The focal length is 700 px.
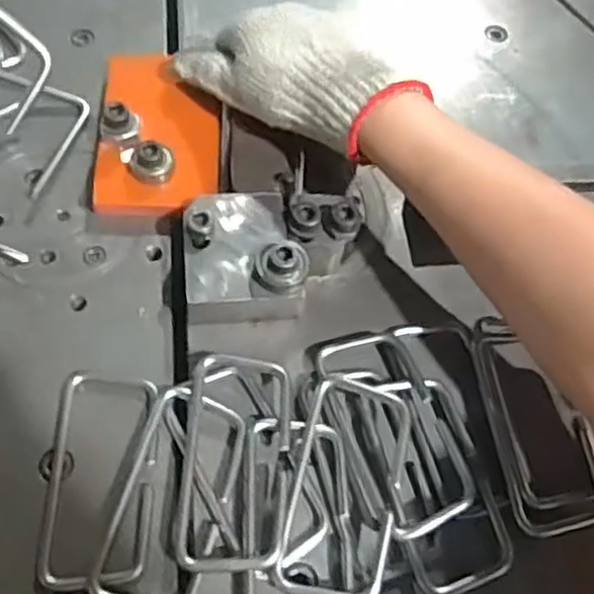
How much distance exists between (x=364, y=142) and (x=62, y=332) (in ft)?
0.647

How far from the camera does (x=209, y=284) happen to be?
1.249 ft

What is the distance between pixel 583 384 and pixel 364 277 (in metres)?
0.143

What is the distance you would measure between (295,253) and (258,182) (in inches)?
2.83

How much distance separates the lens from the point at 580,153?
0.473m

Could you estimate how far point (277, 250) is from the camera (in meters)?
0.370

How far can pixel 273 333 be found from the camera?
0.401 meters

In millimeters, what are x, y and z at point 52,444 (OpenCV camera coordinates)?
(-126, 76, 359)

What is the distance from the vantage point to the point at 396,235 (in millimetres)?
437

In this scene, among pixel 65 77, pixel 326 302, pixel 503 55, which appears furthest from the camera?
pixel 503 55

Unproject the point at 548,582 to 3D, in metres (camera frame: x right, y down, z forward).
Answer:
(0.123, 0.140, 0.358)

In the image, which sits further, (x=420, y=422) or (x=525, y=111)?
(x=525, y=111)

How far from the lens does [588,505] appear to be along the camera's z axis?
1.209 feet

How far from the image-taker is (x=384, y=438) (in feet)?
1.247

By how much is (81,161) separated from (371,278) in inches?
7.80

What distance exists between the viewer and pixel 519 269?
0.327 metres

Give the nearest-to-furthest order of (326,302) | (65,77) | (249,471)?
(249,471), (326,302), (65,77)

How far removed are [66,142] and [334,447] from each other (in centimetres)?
25.6

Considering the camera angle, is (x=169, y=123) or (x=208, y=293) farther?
(x=169, y=123)

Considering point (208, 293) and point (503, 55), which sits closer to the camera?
point (208, 293)

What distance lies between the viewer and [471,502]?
353 millimetres

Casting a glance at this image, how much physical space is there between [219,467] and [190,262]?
109mm

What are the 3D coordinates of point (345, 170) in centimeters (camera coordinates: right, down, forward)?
(3.1, -8.2, 44.8)
